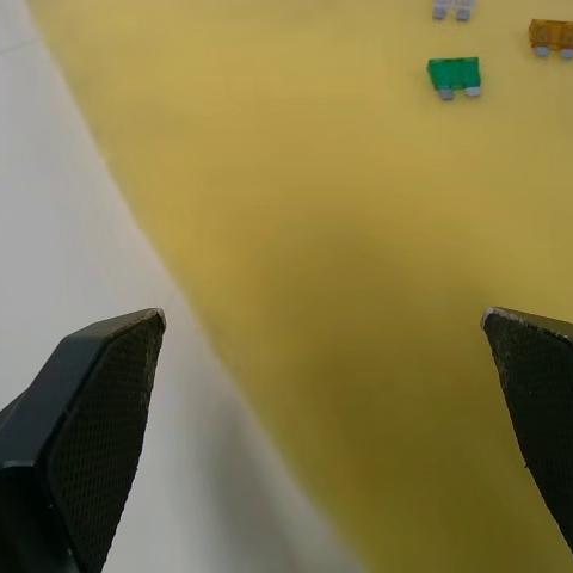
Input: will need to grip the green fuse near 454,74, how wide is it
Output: 0.8 inches
